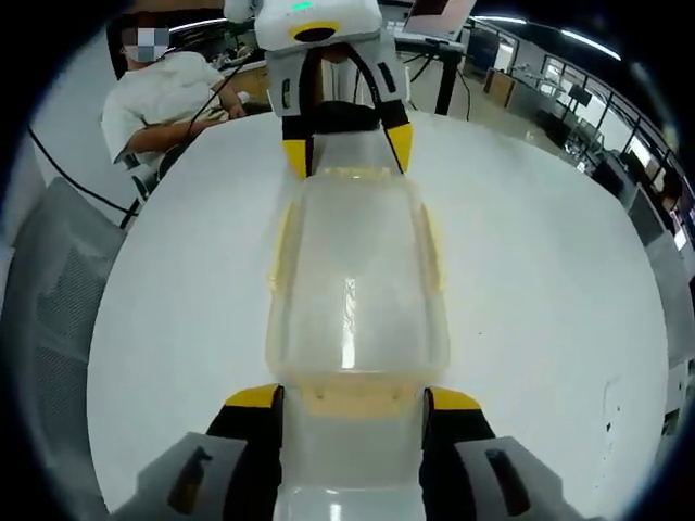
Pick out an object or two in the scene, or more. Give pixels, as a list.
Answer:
- white shirt (174, 92)

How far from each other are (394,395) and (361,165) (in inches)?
8.40

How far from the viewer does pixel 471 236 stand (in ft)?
0.585

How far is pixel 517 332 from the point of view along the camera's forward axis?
138 mm

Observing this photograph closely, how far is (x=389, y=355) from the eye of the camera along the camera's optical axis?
5.25 inches

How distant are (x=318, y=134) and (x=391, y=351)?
275 mm

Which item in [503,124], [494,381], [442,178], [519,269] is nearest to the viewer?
[494,381]

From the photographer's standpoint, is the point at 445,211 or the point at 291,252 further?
the point at 445,211

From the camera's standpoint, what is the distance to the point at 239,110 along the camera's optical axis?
1.871 ft

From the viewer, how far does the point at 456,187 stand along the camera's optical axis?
20.9 centimetres

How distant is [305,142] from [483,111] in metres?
2.819

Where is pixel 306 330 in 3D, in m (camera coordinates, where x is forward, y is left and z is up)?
(0.141, 0.027, -0.033)

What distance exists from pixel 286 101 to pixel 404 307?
7.55 inches

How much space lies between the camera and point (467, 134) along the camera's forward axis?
0.279 meters

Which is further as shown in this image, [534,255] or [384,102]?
[534,255]

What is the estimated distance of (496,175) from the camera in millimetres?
227

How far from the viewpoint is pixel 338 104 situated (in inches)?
9.70

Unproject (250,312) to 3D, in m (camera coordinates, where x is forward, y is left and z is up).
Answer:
(0.148, 0.068, -0.023)
